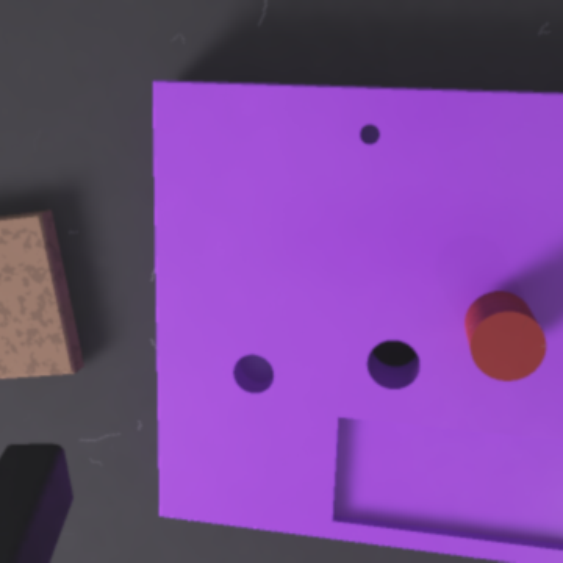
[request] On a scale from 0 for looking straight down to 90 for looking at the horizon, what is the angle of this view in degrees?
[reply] 18
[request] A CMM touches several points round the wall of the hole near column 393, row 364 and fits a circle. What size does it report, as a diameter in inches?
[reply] 0.6
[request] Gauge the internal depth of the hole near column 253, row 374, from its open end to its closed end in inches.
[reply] 0.3
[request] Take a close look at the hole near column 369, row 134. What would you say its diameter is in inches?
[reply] 0.2
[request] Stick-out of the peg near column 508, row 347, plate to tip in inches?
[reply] 0.8
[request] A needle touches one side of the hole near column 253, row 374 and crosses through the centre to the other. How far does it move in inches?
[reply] 0.5
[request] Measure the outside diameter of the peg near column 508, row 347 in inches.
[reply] 0.7
